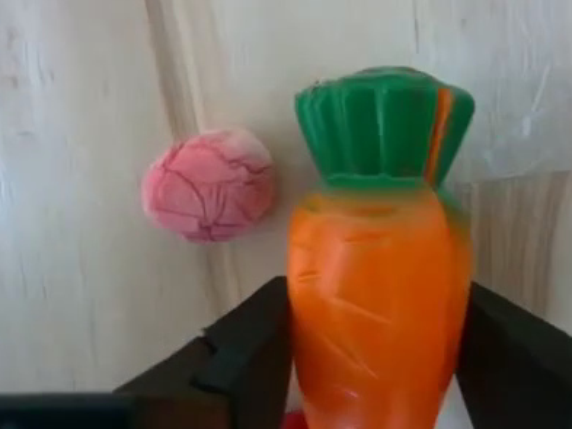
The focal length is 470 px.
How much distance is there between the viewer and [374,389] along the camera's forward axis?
8.0cm

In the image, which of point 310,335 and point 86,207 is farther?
point 86,207

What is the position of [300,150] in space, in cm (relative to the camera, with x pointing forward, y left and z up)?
(11.5, -0.4, 1.6)

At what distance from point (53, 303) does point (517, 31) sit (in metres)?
0.14

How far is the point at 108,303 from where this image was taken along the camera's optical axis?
129 mm

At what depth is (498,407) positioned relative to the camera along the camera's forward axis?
0.08 meters

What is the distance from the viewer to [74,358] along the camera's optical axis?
0.13 meters

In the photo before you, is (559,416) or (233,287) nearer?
(559,416)

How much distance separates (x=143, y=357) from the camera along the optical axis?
0.13 metres

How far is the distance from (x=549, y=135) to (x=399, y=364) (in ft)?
0.22

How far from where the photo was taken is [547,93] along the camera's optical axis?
0.344 ft

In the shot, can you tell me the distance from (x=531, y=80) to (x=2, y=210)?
0.14 m

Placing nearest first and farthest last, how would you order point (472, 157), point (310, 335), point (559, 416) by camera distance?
point (559, 416), point (310, 335), point (472, 157)

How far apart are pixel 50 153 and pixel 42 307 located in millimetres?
42

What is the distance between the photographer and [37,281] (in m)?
0.13

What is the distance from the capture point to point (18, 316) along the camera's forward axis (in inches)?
5.23

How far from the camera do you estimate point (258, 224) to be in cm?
11.9

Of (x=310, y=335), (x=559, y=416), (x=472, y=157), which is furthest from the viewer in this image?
(x=472, y=157)

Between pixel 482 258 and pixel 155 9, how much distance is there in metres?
0.10

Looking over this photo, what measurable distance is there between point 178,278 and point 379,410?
2.54 inches

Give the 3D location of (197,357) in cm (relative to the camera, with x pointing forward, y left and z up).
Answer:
(6.9, 1.3, -2.0)

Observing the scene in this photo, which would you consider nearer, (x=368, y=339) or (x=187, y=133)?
(x=368, y=339)

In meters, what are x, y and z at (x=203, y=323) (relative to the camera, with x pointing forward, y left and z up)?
(0.127, 0.022, -0.029)
